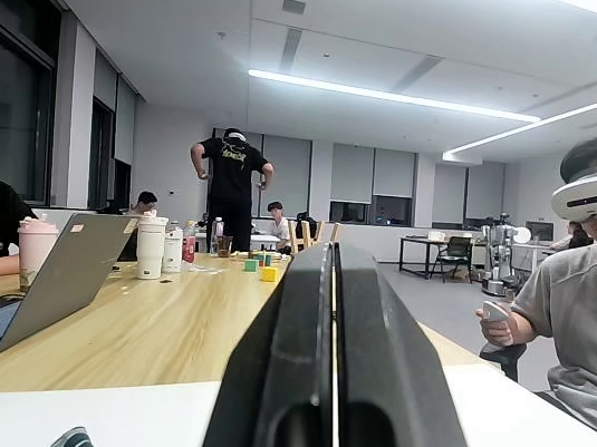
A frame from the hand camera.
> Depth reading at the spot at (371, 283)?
It's 6.9 centimeters away.
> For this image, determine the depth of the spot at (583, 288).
Close to 73.2 centimeters.
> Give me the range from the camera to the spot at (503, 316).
That's 82.8 centimeters.
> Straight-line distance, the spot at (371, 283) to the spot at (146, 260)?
Best guess: 127.5 centimeters.
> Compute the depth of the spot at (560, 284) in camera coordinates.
The camera is 78.0 centimeters from the spot at (560, 284).
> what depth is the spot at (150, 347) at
Roughly 52.4 centimeters.
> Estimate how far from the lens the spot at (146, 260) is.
Roughly 121.8 centimeters.
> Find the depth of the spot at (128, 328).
I'd say 62.0 centimeters.
